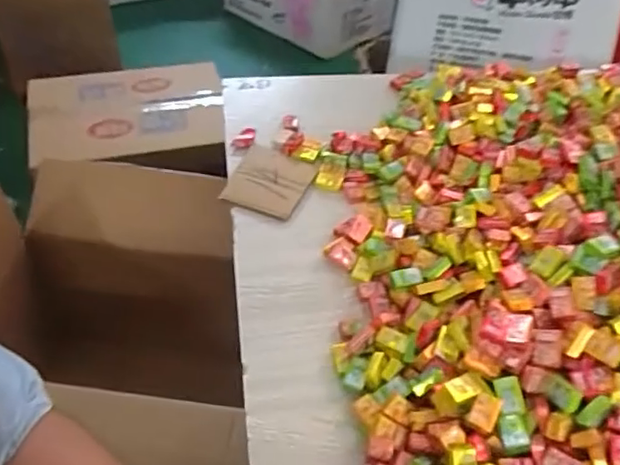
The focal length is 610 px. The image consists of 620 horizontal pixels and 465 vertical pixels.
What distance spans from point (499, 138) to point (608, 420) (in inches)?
13.00

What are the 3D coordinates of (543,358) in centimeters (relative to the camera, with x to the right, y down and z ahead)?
(16.6, 9.0, 43.5)

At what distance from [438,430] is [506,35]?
816 mm

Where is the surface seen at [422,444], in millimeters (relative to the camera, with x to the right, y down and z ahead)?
(80, 150, 431)

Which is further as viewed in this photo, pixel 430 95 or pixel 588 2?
pixel 588 2

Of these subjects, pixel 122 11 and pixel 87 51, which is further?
pixel 122 11

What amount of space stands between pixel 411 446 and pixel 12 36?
1.708 meters

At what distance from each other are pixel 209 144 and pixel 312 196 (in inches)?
25.24

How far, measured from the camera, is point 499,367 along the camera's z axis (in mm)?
443

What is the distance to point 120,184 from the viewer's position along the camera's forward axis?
1049 mm

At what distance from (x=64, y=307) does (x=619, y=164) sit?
1.012 meters

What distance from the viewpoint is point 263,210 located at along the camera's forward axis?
0.613 metres

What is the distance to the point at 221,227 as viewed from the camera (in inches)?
40.08

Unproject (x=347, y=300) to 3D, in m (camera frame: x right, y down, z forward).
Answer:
(0.034, 0.061, 0.545)

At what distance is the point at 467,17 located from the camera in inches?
41.81

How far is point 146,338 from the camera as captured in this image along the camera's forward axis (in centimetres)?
119.6

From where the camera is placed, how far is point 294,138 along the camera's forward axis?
684mm

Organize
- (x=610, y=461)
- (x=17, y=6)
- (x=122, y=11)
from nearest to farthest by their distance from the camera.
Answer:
(x=610, y=461) → (x=17, y=6) → (x=122, y=11)

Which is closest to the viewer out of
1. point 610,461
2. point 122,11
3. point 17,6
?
point 610,461

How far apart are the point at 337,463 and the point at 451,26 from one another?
85.8 centimetres

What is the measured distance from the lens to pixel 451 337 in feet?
1.531

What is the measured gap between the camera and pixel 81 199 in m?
1.047

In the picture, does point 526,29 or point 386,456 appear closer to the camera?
point 386,456
